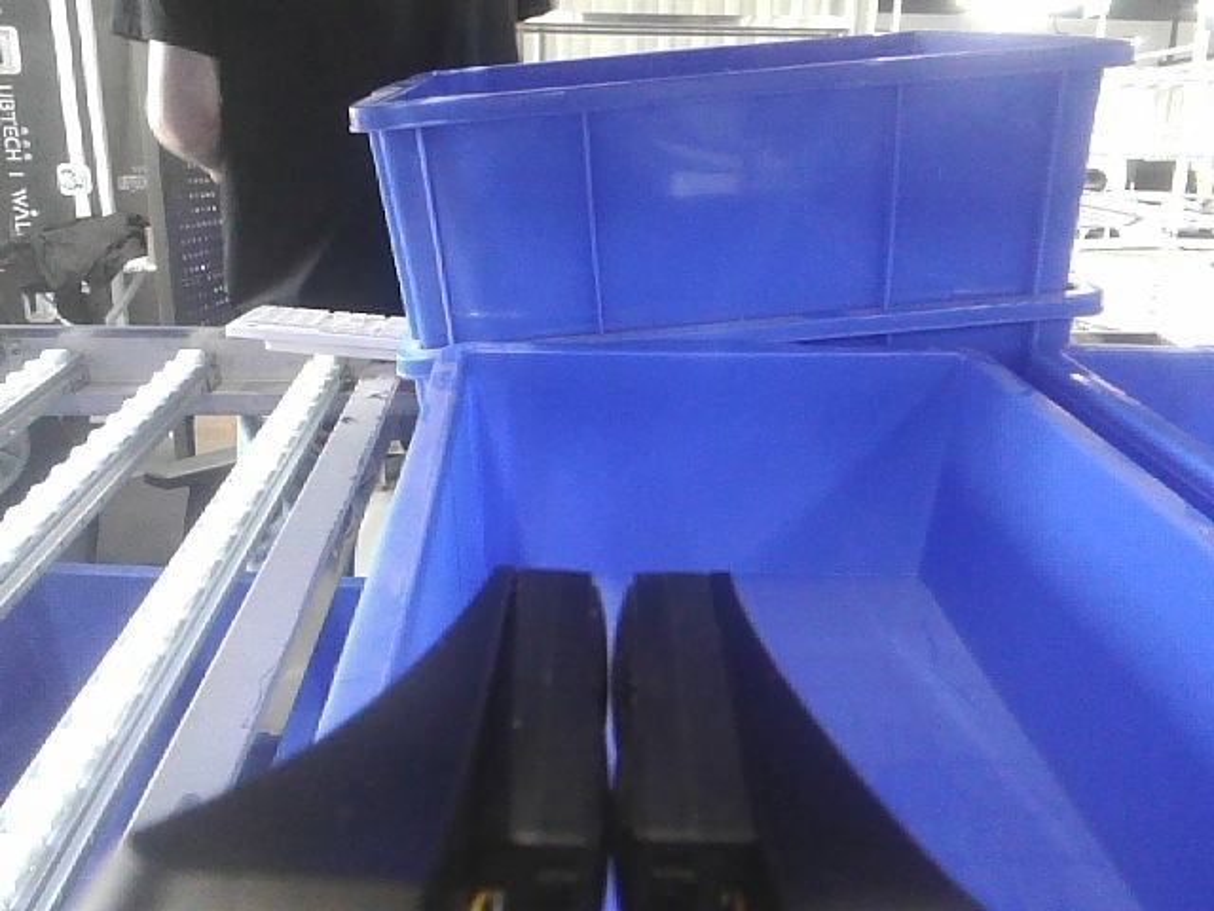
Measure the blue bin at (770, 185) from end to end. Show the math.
Physical span ≈ 43.0 cm
Opposite edges: (387, 216), (1085, 161)
Span in the image = √((1085 - 387)² + (216 - 161)²) = 700 px
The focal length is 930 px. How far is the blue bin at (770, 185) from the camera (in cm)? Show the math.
Distance from the camera = focal length · physical span / span in the image = 930 · 43.0 / 700 = 57.1 cm
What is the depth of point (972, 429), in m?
0.57
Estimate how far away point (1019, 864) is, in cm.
43.9
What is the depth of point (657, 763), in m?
0.08
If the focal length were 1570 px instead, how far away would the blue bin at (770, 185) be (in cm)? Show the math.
Distance from the camera = focal length · physical span / span in the image = 1570 · 43.0 / 700 = 96.4 cm
